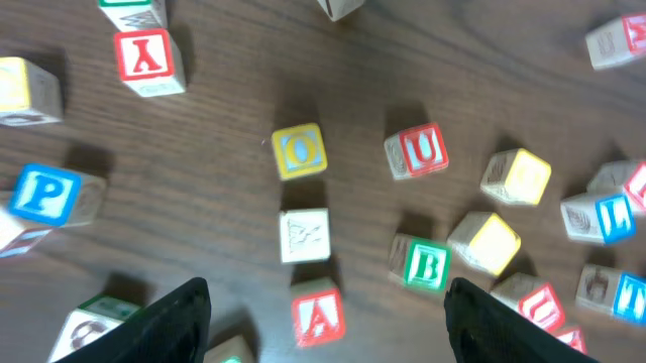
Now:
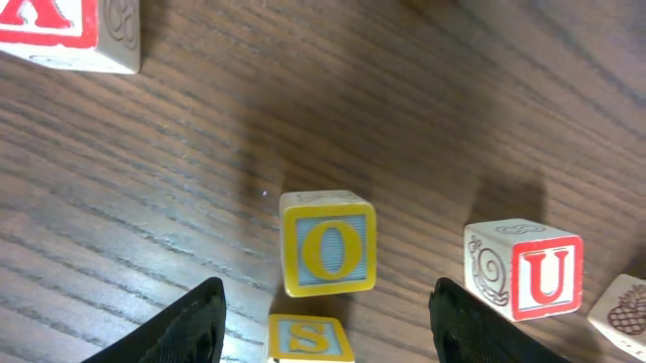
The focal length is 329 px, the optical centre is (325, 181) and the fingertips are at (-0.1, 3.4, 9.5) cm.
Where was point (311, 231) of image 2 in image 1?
[288, 142]
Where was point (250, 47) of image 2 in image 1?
[241, 68]
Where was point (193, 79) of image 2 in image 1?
[214, 89]
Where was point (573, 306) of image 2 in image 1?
[444, 161]
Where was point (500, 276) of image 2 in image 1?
[400, 155]
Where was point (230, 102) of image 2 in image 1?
[235, 97]
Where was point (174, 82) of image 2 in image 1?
[204, 92]
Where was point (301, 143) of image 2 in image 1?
[277, 111]
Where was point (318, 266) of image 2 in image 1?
[295, 158]
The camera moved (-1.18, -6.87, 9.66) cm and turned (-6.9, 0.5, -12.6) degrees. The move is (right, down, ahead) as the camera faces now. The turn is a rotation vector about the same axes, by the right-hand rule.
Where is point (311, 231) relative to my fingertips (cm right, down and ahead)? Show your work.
Match in image 1: (288, 142)
Lens distortion: small
With the camera's turn undone = (288, 142) rotated by (6.9, -0.5, 12.6) degrees = (298, 94)
Disparity in y = 94 - 231 = -137 px
Pixels from centre = 94 - 181 = -87 px
Depth = (focal length * move down - pixels from centre * move ahead) / disparity = (329 * (-6.87) - (-87) * 9.66) / (-137) = (-2260.23 - (-840.42)) / (-137) = -1419.81 / (-137) = 10.4 cm
Right of the camera = (x - centre x) * depth / focal length = (311 - 325) * 10.4 / 329 = -0.4 cm
Down from the camera = (y - centre y) * depth / focal length = (231 - 181) * 10.4 / 329 = 1.6 cm
From the fingertips = (right, down, depth) - fingertips = (-0.4, 1.6, 10.4) - (-0.1, 3.4, 9.5) = (-0.3, -1.8, 0.9) cm
Between the fingers? no
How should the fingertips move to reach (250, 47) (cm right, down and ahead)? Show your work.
Match in image 1: (241, 68)
Lens distortion: small
With the camera's turn undone = (241, 68) rotated by (6.9, -0.5, 12.6) degrees = (266, 4)
Disparity in y = 4 - 47 = -43 px
Pixels from centre = 4 - 181 = -177 px
Depth = (focal length * move down - pixels from centre * move ahead) / disparity = (329 * (-6.87) - (-177) * 9.66) / (-43) = (-2260.23 - (-1709.82)) / (-43) = -550.41 / (-43) = 12.8 cm
Right of the camera = (x - centre x) * depth / focal length = (250 - 325) * 12.8 / 329 = -2.9 cm
Down from the camera = (y - centre y) * depth / focal length = (47 - 181) * 12.8 / 329 = -5.2 cm
From the fingertips = (right, down, depth) - fingertips = (-2.9, -5.2, 12.8) - (-0.1, 3.4, 9.5) = (-2.8, -8.6, 3.3) cm
Between the fingers? no
